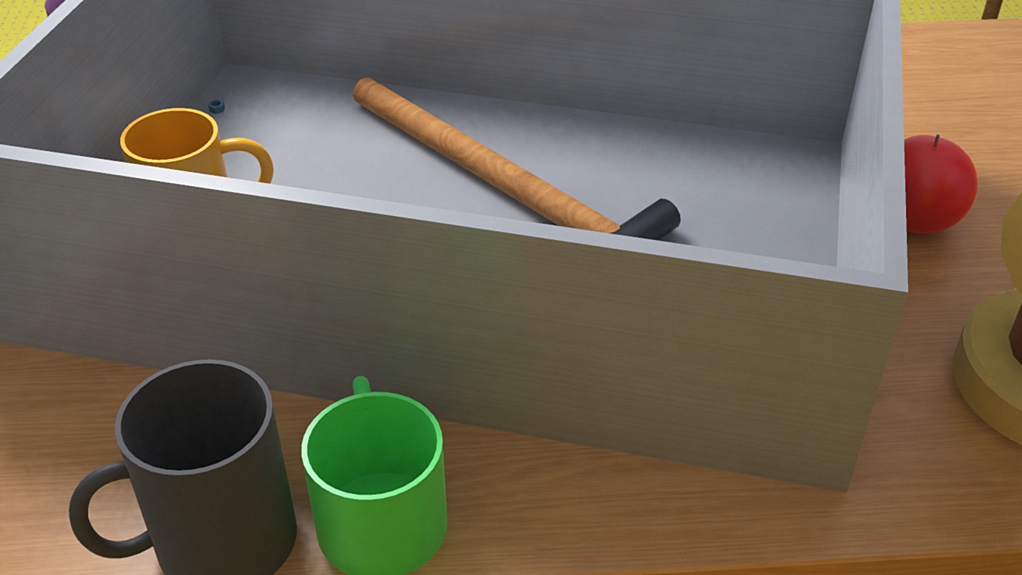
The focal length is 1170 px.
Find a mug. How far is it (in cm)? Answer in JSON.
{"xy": [206, 503], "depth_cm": 62.3}
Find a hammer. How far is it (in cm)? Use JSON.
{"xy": [509, 171], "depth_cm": 94.3}
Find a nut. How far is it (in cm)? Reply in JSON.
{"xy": [216, 106], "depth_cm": 104.6}
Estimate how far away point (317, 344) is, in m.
0.758
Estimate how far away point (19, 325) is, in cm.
81.8
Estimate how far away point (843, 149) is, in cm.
99.0
